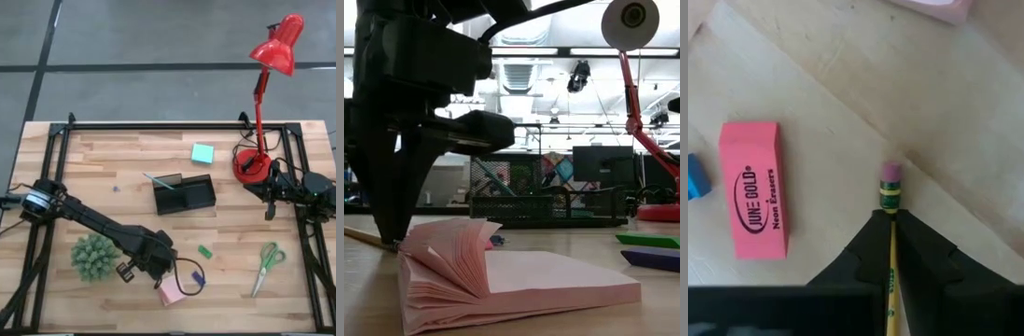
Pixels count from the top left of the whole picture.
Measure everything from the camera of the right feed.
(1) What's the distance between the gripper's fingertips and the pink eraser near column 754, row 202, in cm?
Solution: It's 4.9 cm.
